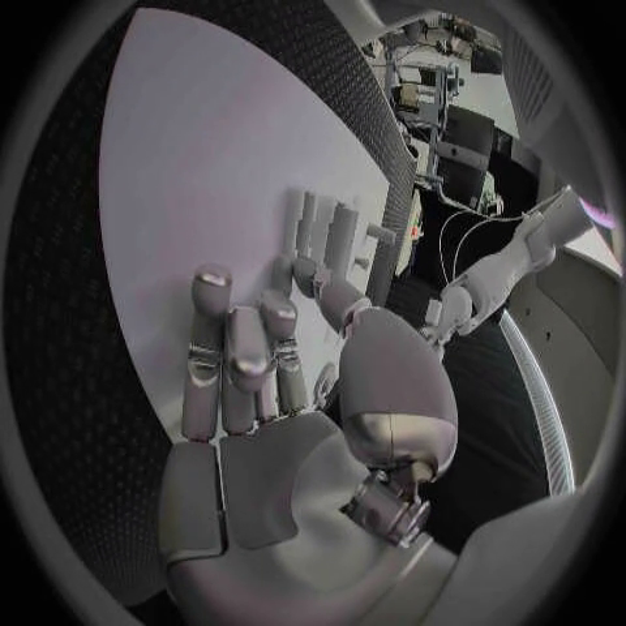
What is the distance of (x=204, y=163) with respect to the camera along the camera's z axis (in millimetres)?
63

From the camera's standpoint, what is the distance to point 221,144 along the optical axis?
0.215 feet

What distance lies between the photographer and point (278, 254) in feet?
0.416

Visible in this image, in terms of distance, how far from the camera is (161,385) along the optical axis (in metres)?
0.078

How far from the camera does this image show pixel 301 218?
0.431 ft

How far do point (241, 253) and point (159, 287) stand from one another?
0.051 metres

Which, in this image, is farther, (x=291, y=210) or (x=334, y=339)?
(x=334, y=339)

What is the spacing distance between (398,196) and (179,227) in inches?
18.58

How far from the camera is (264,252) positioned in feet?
0.378

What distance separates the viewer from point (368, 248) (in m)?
0.284

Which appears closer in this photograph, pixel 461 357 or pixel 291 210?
pixel 291 210

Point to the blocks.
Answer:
[326, 227]

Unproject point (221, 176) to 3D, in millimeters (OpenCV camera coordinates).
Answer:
(-45, -56, 73)

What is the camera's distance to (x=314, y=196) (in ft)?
0.392

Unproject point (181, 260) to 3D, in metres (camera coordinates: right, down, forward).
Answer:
(-0.063, -0.021, 0.072)

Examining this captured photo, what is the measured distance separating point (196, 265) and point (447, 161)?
1.396 meters

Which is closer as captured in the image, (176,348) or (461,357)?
(176,348)

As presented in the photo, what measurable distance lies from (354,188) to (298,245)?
0.360ft
